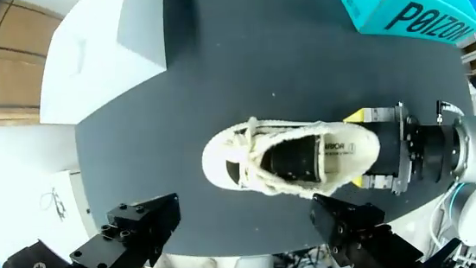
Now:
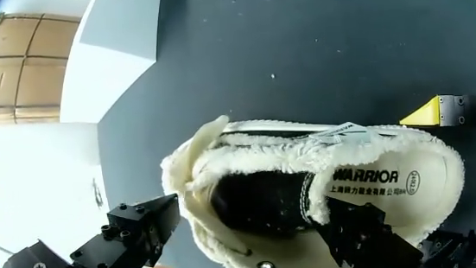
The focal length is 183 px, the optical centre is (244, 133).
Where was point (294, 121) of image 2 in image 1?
[288, 120]
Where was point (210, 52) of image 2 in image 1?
[224, 71]
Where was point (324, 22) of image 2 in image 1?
[304, 63]
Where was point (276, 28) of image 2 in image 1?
[275, 63]
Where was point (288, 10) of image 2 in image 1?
[283, 51]
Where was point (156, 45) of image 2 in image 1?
[165, 54]
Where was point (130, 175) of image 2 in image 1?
[130, 174]
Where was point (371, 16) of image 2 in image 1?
[332, 61]
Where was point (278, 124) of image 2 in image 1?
[282, 122]
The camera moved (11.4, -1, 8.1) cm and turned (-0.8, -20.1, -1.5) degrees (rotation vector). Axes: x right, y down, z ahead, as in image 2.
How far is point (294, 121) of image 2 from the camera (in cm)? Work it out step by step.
Same point in image 1: (288, 120)
Lens distortion: small
Without the rotation = (288, 120) rotated by (0.8, 20.1, 1.5) degrees = (366, 117)
Disparity in x = 366 - 294 = 72 px
Pixels from centre = 366 - 244 = 122 px
Depth = (focal length * move right - pixels from centre * move ahead) / disparity = (183 * 11.4 - 122 * 8.1) / 72 = (2086.2 - 988.2) / 72 = 1098 / 72 = 15.2 cm
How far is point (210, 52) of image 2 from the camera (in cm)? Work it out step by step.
Same point in image 1: (224, 71)
Lens distortion: too large to triangulate
Depth by eye ≈ 20.6 cm
